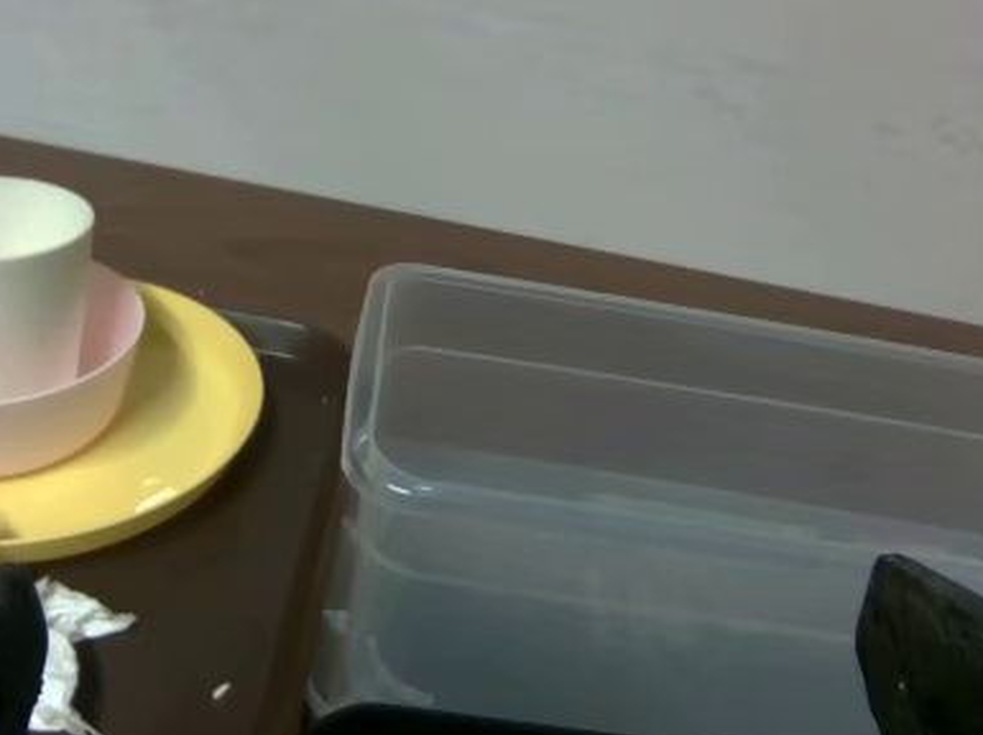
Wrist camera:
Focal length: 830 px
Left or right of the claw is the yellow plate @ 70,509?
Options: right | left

left

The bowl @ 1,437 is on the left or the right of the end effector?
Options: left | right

left

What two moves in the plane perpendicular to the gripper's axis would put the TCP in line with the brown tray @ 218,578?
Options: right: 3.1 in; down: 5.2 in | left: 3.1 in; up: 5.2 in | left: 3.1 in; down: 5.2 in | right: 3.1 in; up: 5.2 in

left: 3.1 in; down: 5.2 in

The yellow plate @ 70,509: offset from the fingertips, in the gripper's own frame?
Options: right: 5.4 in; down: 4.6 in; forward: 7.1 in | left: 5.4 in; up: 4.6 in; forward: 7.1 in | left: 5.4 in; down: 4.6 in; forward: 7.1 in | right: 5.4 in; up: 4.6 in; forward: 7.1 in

left: 5.4 in; down: 4.6 in; forward: 7.1 in

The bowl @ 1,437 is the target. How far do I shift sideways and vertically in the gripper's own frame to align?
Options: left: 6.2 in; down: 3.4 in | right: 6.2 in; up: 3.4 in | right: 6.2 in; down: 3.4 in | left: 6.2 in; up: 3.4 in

left: 6.2 in; down: 3.4 in

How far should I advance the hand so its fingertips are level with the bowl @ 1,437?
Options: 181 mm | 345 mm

181 mm

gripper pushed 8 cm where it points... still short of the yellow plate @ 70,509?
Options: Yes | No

Yes

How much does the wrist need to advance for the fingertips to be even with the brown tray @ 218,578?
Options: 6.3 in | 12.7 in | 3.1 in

6.3 in

